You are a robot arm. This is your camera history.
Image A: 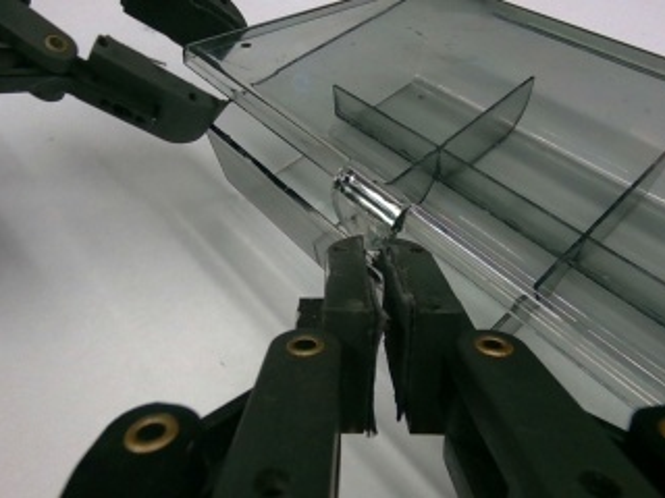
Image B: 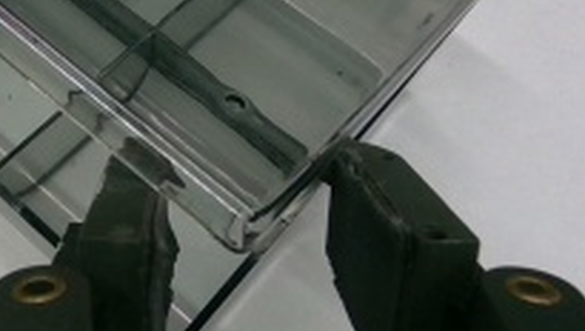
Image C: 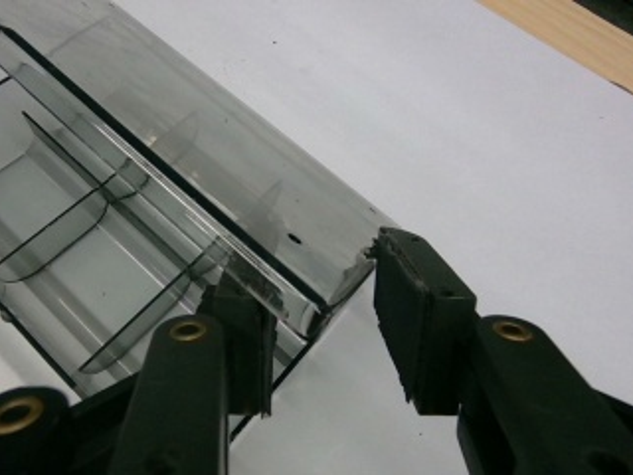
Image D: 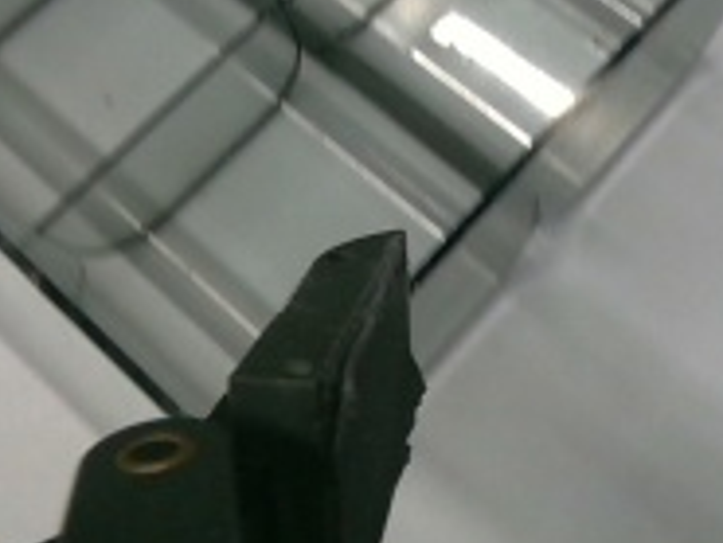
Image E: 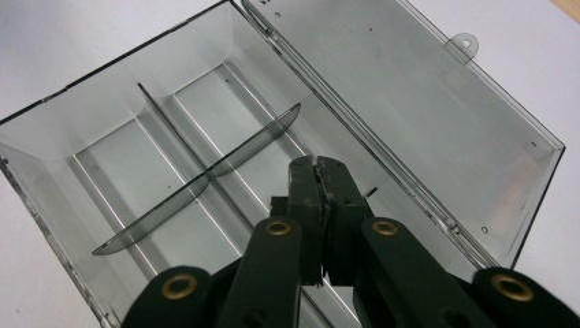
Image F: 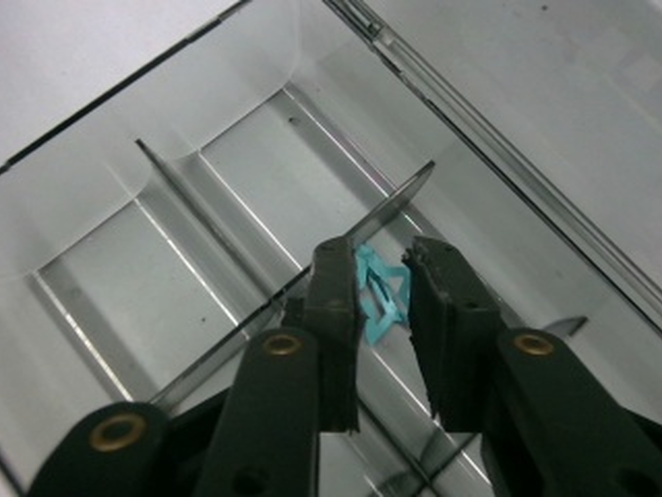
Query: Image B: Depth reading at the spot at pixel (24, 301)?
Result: 6.6 cm
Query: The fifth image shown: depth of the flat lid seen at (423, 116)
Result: 19.2 cm
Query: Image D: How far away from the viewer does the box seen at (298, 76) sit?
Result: 18.5 cm
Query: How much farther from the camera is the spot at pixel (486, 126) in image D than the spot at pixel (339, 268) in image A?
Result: 8.2 cm
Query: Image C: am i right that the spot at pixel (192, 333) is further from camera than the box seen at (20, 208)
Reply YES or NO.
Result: NO
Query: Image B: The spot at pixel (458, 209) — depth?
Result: 19.4 cm
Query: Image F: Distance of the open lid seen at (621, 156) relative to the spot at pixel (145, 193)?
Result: 16.5 cm
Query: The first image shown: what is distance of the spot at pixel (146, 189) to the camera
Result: 21.3 cm
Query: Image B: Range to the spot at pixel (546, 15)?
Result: 23.5 cm
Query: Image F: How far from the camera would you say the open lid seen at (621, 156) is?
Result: 15.6 cm
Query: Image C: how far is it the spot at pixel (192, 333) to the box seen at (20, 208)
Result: 19.0 cm
